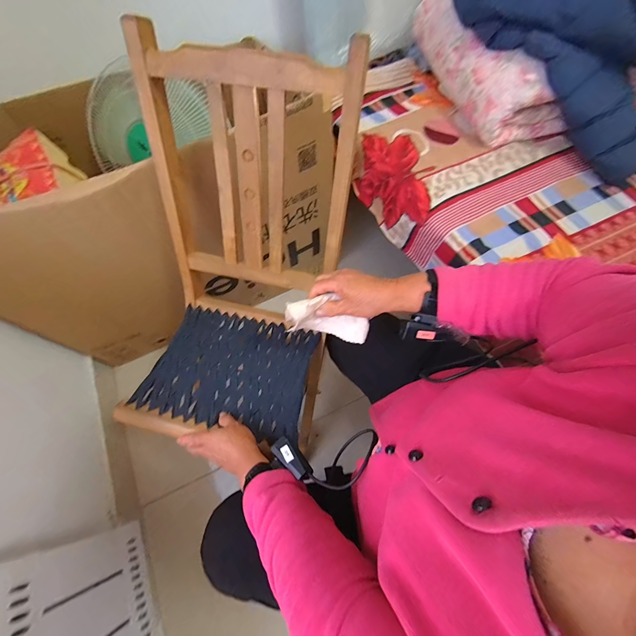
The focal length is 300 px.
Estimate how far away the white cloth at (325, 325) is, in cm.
46.4
